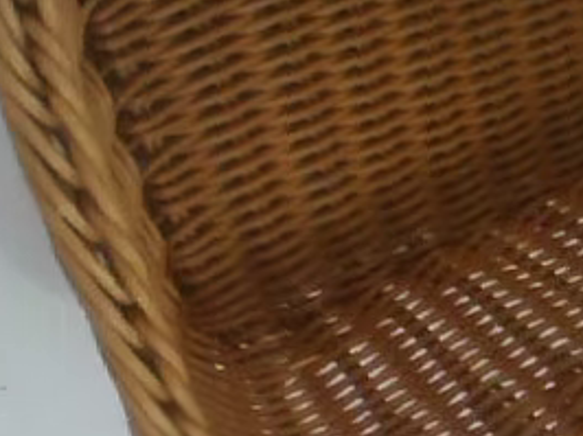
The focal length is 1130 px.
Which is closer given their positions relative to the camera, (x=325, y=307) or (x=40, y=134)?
(x=40, y=134)

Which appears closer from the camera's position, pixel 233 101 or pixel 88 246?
pixel 88 246

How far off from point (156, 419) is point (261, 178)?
10.4cm

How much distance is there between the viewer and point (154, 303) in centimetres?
21.8

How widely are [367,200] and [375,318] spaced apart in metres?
0.035

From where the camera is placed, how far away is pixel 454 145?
34.2 centimetres

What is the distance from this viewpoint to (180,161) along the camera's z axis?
0.301 m

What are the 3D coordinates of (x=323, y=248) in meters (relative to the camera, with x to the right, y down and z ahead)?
(0.009, 0.009, 0.329)

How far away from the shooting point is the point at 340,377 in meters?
0.324

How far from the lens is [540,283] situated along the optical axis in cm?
34.2

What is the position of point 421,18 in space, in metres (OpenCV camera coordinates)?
(0.037, -0.057, 0.324)

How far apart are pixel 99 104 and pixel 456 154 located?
118 millimetres

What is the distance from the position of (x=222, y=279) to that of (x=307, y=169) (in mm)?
39

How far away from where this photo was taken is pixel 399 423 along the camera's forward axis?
0.306 metres

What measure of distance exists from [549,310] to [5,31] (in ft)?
0.639

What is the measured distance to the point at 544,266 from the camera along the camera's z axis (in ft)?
1.138

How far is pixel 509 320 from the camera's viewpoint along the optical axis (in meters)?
0.329

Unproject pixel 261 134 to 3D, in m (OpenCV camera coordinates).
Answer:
(-0.008, -0.023, 0.310)

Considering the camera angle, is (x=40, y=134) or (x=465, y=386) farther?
(x=465, y=386)

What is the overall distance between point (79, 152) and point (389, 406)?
0.143m

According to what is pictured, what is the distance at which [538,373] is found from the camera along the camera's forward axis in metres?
0.311
